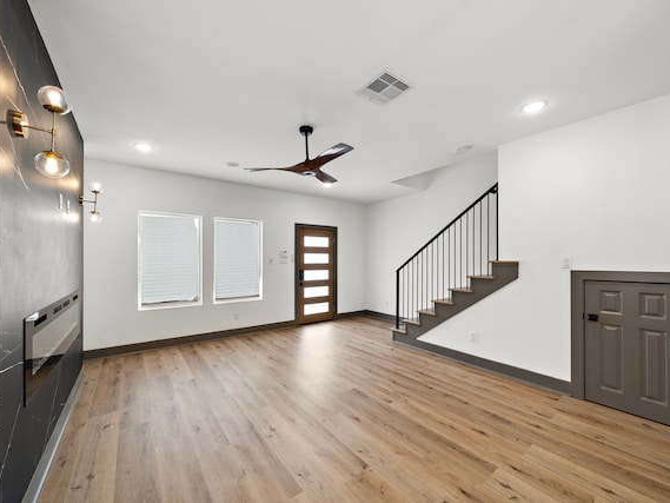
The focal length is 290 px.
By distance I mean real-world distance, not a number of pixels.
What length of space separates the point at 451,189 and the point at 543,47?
3.80 m

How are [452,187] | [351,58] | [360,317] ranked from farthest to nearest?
[360,317] → [452,187] → [351,58]

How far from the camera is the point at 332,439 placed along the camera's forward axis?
243cm

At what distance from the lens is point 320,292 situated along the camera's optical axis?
7056 mm

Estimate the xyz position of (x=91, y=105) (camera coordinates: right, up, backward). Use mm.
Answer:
(-2444, 1461, -2889)

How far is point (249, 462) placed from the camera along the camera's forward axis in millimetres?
2165

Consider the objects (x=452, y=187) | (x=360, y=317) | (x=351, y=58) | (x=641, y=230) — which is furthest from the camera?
(x=360, y=317)

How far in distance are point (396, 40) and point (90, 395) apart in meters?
4.57

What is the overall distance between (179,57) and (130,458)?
10.1 ft

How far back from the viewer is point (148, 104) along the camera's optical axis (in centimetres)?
287

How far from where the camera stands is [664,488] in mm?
1937

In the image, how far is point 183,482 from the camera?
1969 millimetres

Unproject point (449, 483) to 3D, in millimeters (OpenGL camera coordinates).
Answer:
(766, -1561, -1959)

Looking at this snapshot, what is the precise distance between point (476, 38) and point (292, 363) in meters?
4.11

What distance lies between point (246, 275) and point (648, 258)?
18.9ft

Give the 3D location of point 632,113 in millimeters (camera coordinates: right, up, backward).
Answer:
(2969, 1374, -2919)

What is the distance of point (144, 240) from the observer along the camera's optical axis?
487 cm

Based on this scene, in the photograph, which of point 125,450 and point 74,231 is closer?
point 125,450

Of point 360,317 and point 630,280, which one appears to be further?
point 360,317

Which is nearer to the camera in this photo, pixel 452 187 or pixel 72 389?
pixel 72 389

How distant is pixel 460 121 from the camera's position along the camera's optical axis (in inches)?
129

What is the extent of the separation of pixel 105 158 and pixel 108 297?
6.96 feet

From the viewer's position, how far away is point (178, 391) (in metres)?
3.31
